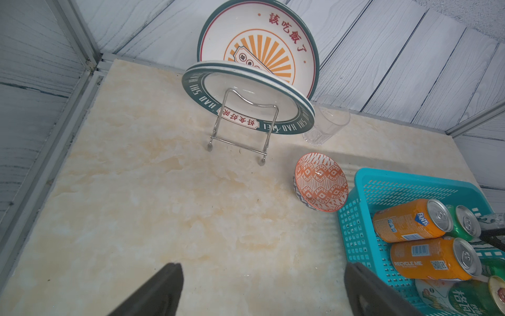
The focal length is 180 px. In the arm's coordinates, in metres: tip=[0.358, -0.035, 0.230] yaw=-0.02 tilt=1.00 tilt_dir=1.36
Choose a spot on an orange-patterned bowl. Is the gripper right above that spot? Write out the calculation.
Orange-patterned bowl: at (319, 181)
Spot straight below the gripper: (217, 269)
Offset right in the picture: about 0.201 m
Offset up in the picture: about 0.157 m
Picture right, in the arm's axes = (cos(yaw), sin(yaw)) = (cos(-0.02), sin(-0.02)) = (1.000, -0.020)
Picture up, in the arm's axes = (-sin(yaw), cos(yaw)) = (0.020, 1.000)
Move = offset right * picture right + offset up * picture up = 0.201 * (1.000, -0.020) + 0.157 * (0.020, 1.000) = (0.204, 0.153) m
Goal = tip + move = (0.358, -0.035) + (0.204, 0.153) = (0.562, 0.118) m
Distance to move = sqrt(0.204^2 + 0.153^2) = 0.255 m
Lined up (within 0.02 m)? 0.255 >= 0.02, so no
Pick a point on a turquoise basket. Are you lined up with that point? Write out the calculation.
Turquoise basket: at (383, 189)
Spot straight below the gripper: (217, 269)
Offset right in the picture: about 0.306 m
Offset up in the picture: about 0.133 m
Picture right, in the arm's axes = (cos(yaw), sin(yaw)) = (cos(-0.02), sin(-0.02)) = (1.000, -0.020)
Picture up, in the arm's axes = (-sin(yaw), cos(yaw)) = (0.020, 1.000)
Move = offset right * picture right + offset up * picture up = 0.306 * (1.000, -0.020) + 0.133 * (0.020, 1.000) = (0.309, 0.127) m
Goal = tip + move = (0.358, -0.035) + (0.309, 0.127) = (0.667, 0.092) m
Distance to move = sqrt(0.309^2 + 0.127^2) = 0.334 m
Lined up (within 0.02 m)? 0.334 >= 0.02, so no
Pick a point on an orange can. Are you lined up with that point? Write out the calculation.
Orange can: at (416, 220)
Spot straight below the gripper: (217, 269)
Offset right in the picture: about 0.325 m
Offset up in the picture: about 0.071 m
Picture right, in the arm's axes = (cos(yaw), sin(yaw)) = (cos(-0.02), sin(-0.02)) = (1.000, -0.020)
Picture up, in the arm's axes = (-sin(yaw), cos(yaw)) = (0.020, 1.000)
Move = offset right * picture right + offset up * picture up = 0.325 * (1.000, -0.020) + 0.071 * (0.020, 1.000) = (0.326, 0.064) m
Goal = tip + move = (0.358, -0.035) + (0.326, 0.064) = (0.684, 0.029) m
Distance to move = sqrt(0.326^2 + 0.064^2) = 0.332 m
Lined up (within 0.02 m)? 0.332 >= 0.02, so no
